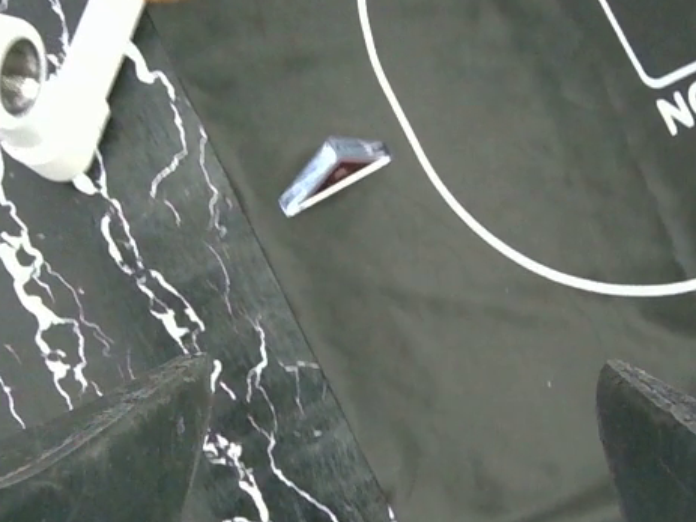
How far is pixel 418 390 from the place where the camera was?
37.2 cm

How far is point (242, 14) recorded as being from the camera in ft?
1.317

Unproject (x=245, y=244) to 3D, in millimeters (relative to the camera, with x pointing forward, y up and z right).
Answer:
(383, 9, -58)

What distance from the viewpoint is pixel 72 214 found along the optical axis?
38.4 centimetres

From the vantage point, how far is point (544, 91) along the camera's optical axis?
39.8cm

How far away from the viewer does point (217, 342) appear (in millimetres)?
375

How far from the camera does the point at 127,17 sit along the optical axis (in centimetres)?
38.3

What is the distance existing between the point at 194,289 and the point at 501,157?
19.7 cm

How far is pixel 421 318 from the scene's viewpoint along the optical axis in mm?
377

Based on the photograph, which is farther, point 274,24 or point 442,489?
point 274,24

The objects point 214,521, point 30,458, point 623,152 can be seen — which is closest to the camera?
point 30,458

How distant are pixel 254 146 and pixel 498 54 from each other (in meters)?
0.160

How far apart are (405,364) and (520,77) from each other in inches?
7.50

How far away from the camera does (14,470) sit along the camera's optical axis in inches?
3.34

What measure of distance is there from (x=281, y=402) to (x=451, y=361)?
10.0 cm

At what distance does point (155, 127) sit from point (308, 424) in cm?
19.3

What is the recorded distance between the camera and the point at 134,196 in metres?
0.386

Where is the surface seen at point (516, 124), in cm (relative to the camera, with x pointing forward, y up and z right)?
(39.5, 8.4, 10.4)

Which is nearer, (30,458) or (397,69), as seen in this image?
(30,458)

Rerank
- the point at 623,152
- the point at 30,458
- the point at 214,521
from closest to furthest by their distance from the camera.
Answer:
1. the point at 30,458
2. the point at 214,521
3. the point at 623,152

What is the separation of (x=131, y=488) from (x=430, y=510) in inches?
11.14

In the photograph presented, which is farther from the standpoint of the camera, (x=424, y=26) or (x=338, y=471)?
(x=424, y=26)

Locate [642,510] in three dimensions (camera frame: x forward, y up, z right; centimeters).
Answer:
(11.4, -4.6, 5.5)
